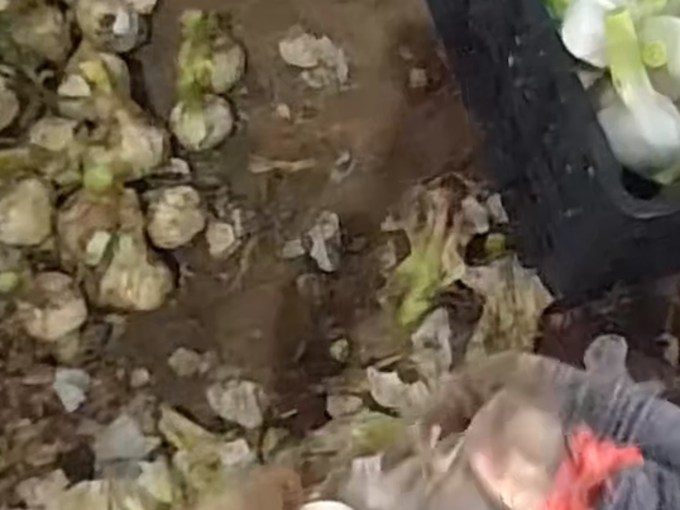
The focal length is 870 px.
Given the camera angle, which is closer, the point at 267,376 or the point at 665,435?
the point at 665,435

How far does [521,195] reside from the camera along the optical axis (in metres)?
0.69

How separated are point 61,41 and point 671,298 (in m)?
0.55

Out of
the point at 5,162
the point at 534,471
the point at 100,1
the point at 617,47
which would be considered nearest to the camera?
the point at 534,471

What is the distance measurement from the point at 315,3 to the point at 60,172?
27.3 cm

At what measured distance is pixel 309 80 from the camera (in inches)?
30.46

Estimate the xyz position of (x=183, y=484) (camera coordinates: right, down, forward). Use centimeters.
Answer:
(-10.7, 15.8, 66.2)

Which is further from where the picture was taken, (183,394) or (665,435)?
(183,394)

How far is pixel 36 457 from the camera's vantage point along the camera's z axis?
2.235 feet

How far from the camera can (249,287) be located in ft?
2.39

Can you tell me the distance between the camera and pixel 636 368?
686 mm

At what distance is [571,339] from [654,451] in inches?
18.96

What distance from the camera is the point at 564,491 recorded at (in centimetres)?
21.1

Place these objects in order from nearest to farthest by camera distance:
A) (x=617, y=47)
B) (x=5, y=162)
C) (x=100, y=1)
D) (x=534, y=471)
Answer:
1. (x=534, y=471)
2. (x=617, y=47)
3. (x=5, y=162)
4. (x=100, y=1)

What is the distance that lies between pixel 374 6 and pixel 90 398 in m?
0.41

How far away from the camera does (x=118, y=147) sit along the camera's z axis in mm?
704

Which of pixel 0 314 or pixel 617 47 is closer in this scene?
pixel 617 47

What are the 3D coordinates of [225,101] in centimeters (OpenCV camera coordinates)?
(-9.6, -13.1, 74.8)

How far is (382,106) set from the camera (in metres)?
0.77

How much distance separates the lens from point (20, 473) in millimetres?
677

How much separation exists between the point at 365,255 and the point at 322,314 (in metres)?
0.06

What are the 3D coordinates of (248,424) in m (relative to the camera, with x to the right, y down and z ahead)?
(-0.065, 0.123, 0.685)

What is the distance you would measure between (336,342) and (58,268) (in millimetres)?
222
